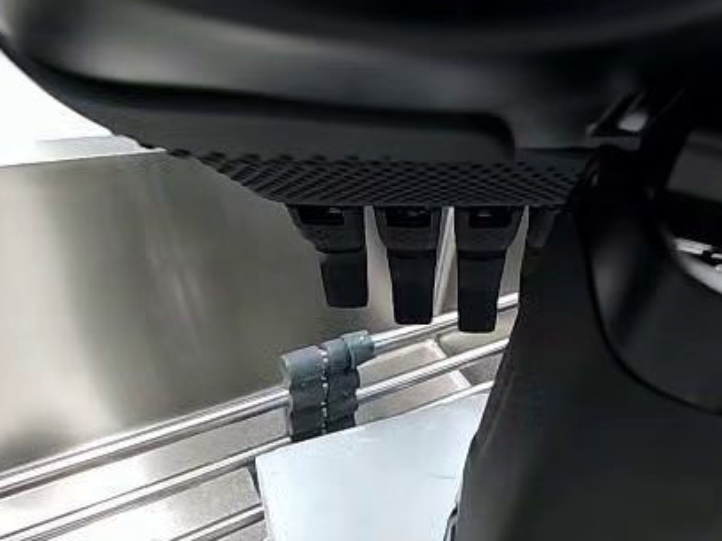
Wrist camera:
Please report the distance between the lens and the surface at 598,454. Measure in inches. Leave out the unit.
2.3
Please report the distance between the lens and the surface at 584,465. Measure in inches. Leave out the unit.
2.4
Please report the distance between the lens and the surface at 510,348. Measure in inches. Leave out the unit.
2.8
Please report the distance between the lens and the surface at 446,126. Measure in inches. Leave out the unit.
2.4
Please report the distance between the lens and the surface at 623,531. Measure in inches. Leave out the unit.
2.4
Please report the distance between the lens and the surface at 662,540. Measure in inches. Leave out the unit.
2.3
